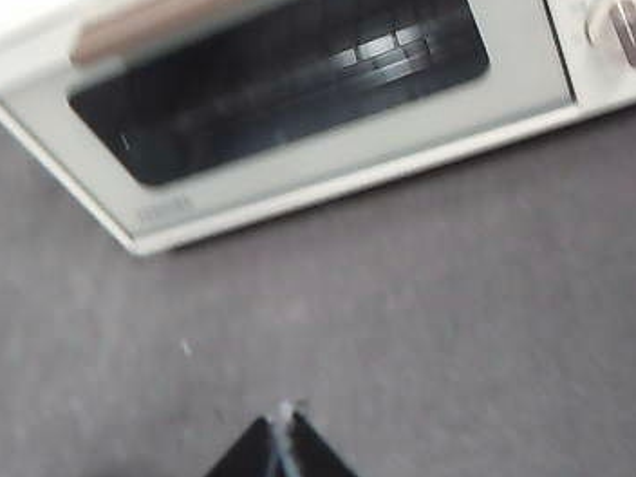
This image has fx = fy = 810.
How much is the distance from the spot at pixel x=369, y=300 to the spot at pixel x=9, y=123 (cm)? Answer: ~23 centimeters
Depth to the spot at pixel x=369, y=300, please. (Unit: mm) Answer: ~468 millimeters
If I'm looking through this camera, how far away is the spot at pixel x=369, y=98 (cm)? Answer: ~45 centimeters
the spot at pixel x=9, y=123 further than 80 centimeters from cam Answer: no
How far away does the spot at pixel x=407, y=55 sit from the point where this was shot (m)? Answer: ~0.43 meters
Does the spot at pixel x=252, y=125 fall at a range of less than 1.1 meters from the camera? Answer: yes
